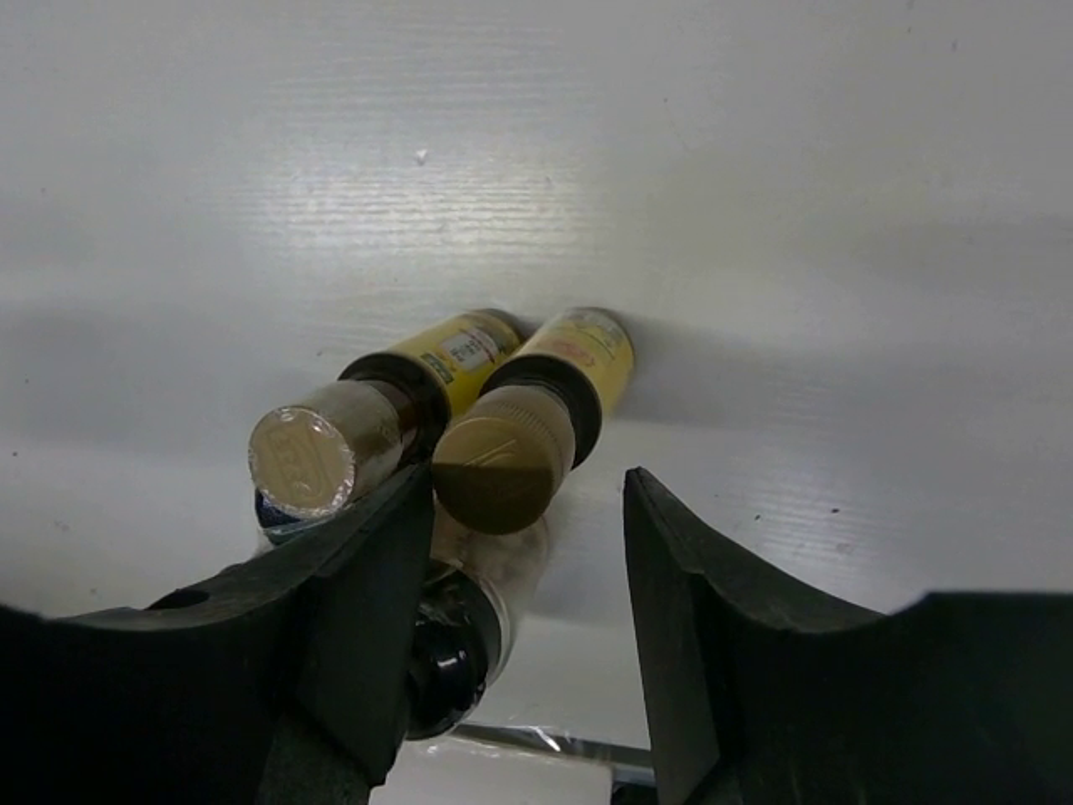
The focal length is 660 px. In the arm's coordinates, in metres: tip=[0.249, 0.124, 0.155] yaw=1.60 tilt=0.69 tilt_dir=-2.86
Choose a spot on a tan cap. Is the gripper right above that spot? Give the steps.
Tan cap: pixel (505, 457)
Where the gripper would land: (525, 482)
Offset right in the picture ≈ -0.005 m
Offset up in the picture ≈ 0.005 m
Picture right, in the arm's axes = (cos(yaw), sin(yaw)) = (cos(1.60), sin(1.60)) = (-0.029, 1.000)
Picture up, in the arm's axes = (-sin(yaw), cos(yaw)) = (-1.000, -0.029)
Move = offset right · picture right + offset up · picture up = -0.005 · (-0.029, 1.000) + 0.005 · (-1.000, -0.029) = (-0.005, -0.005) m
Target = tip + move = (0.249, 0.124) + (-0.005, -0.005) = (0.244, 0.119) m
Distance to move = √((-0.005)² + (-0.005)²) = 0.007 m
Lined up (within 0.02 m)? 0.007 < 0.02, so yes
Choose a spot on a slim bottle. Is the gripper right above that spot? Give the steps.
Slim bottle: pixel (482, 579)
Where the gripper would land: (525, 482)
Offset right in the picture ≈ -0.032 m
Offset up in the picture ≈ -0.058 m
Picture right, in the arm's axes = (cos(yaw), sin(yaw)) = (cos(1.60), sin(1.60)) = (-0.029, 1.000)
Picture up, in the arm's axes = (-sin(yaw), cos(yaw)) = (-1.000, -0.029)
Move = offset right · picture right + offset up · picture up = -0.032 · (-0.029, 1.000) + (-0.058) · (-1.000, -0.029) = (0.059, -0.030) m
Target = tip + move = (0.249, 0.124) + (0.059, -0.030) = (0.308, 0.094) m
Distance to move = √(0.059² + (-0.030)²) = 0.066 m
Lined up (within 0.02 m)? 0.066 ≥ 0.02, so no
